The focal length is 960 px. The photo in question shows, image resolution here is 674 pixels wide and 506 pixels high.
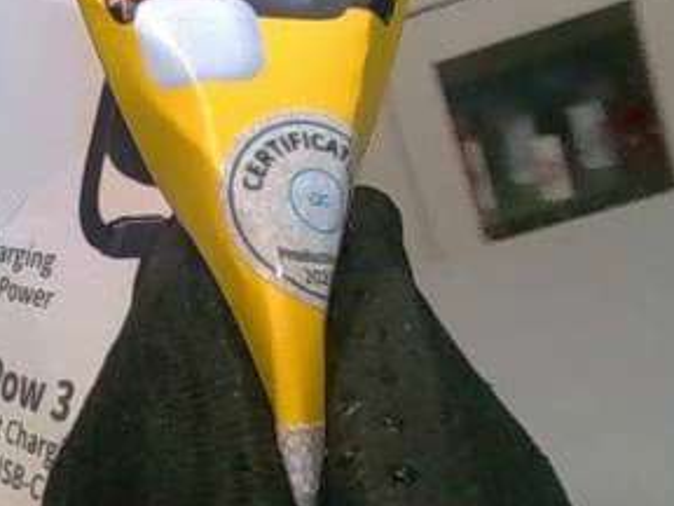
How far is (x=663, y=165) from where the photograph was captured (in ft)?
3.988

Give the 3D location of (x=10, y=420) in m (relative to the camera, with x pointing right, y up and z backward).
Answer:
(-0.042, -0.022, -0.120)

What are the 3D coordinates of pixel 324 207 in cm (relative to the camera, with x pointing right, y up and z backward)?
(-0.1, 0.4, -7.6)

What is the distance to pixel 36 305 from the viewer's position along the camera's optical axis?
121 mm

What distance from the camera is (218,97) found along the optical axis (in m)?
0.078

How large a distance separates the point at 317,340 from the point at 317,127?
0.018 metres

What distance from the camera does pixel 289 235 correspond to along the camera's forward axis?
0.245ft

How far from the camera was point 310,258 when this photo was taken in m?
0.074

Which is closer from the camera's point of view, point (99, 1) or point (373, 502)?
point (373, 502)

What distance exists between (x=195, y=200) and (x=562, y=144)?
1.189 m

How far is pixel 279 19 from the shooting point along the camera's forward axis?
8.1cm

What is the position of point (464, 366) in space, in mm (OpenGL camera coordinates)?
(9, -8, -73)

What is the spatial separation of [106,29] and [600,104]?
3.902 ft

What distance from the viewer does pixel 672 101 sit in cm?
118.2

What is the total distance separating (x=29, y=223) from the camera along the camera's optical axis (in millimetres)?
124

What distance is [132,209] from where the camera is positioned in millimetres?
117

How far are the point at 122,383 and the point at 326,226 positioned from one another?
0.020 m

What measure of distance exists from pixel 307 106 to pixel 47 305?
0.191ft
